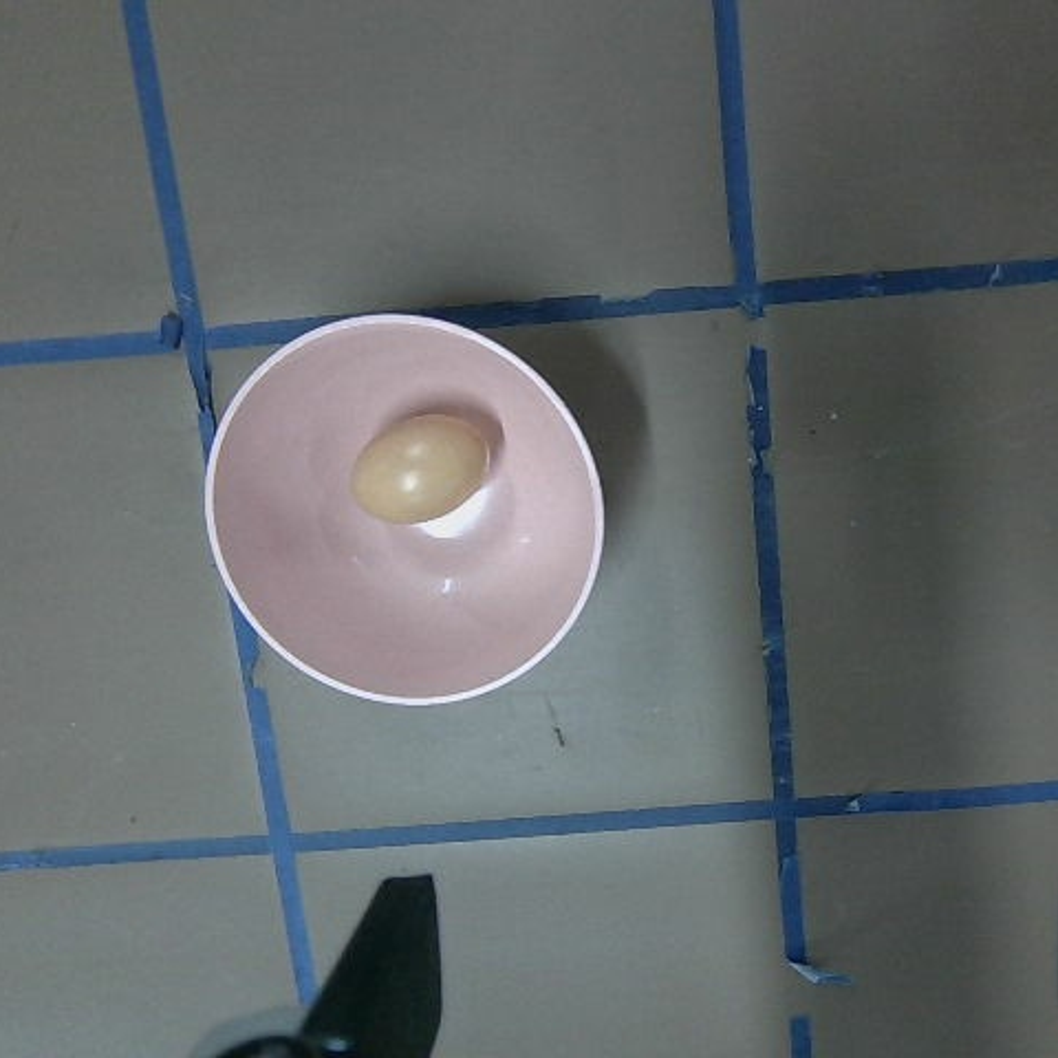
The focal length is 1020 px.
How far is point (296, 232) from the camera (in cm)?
42.3
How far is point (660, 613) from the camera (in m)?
0.454
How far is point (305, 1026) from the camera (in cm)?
11.3
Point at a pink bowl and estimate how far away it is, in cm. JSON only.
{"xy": [433, 611], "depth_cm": 42.9}
